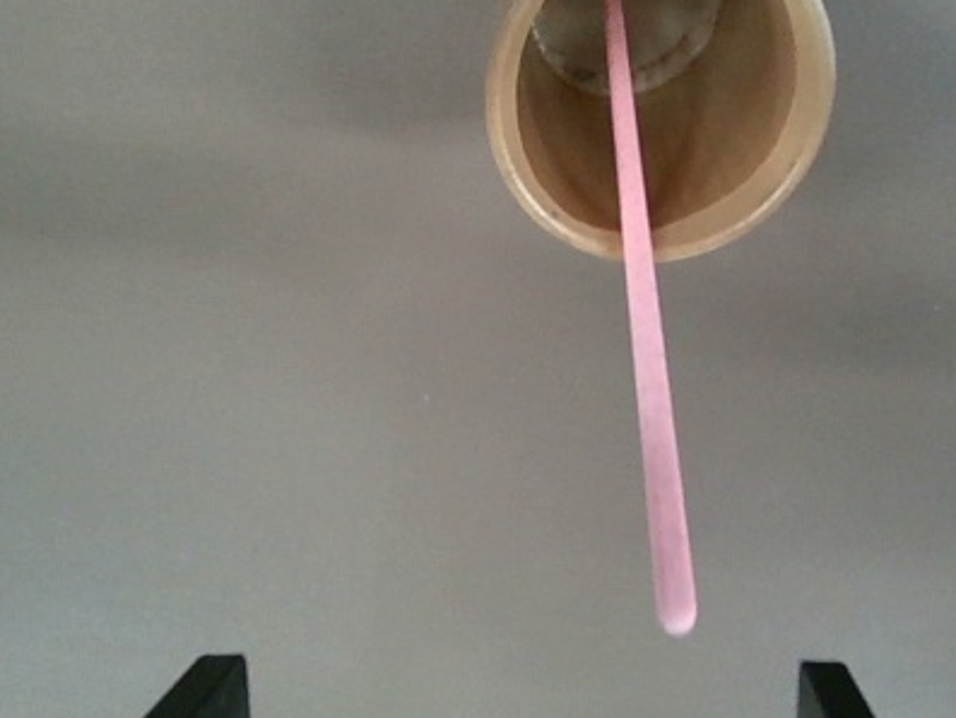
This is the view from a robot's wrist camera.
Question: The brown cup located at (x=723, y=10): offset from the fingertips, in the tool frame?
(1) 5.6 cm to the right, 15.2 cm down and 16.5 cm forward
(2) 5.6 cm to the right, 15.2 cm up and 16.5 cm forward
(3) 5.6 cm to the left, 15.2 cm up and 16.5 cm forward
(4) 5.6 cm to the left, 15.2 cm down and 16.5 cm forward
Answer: (2) 5.6 cm to the right, 15.2 cm up and 16.5 cm forward

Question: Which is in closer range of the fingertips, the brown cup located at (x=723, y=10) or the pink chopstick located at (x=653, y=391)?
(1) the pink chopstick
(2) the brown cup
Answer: (1) the pink chopstick

